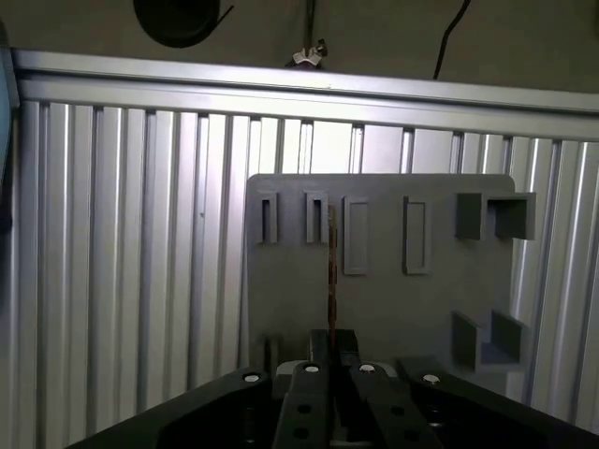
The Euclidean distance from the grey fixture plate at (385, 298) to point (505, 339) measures 0.09 meters.
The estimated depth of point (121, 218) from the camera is 0.28 meters.
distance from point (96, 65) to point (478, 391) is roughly 0.31 meters
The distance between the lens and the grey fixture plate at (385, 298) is 0.29 meters.
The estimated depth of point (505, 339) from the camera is 0.27 meters.
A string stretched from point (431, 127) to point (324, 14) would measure 0.91 meters.
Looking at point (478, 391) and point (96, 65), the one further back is point (96, 65).
